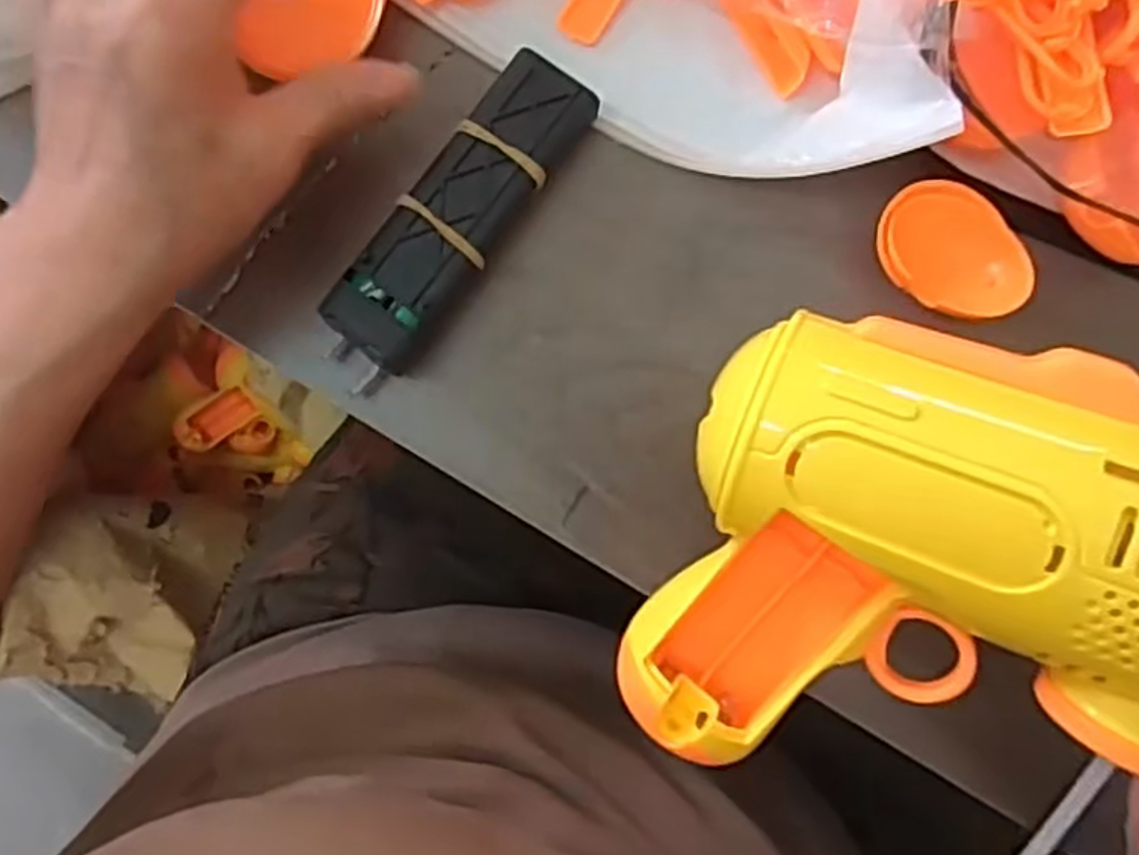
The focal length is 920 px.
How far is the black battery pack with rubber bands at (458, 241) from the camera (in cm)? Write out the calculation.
Edge pixels: (585, 85), (355, 393)
True span ≈ 12.5 cm
Span in the image = √((585 - 355)² + (393 - 85)²) = 384 px
Depth = focal length × true span / span in the image = 920 × 12.5 / 384 = 29.9 cm
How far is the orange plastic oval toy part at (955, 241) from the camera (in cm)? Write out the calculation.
Edge pixels: (875, 249), (1027, 249)
True span ≈ 4.6 cm
Span in the image = 1027 - 875 = 152 px
Depth = focal length × true span / span in the image = 920 × 4.6 / 152 = 27.8 cm
